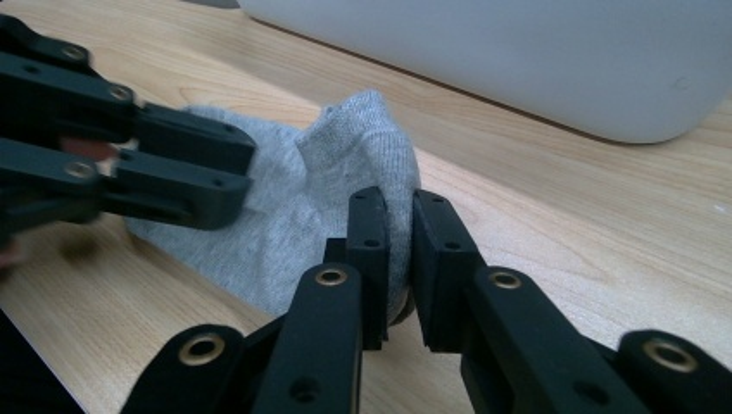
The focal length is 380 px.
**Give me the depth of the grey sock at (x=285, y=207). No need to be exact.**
Approximately 0.13 meters

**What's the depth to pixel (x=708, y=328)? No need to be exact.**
Approximately 0.12 meters

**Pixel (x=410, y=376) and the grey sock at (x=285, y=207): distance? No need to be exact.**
Approximately 0.07 meters

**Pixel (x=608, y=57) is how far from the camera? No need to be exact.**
Approximately 0.13 meters

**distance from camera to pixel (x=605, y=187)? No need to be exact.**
Approximately 0.15 meters

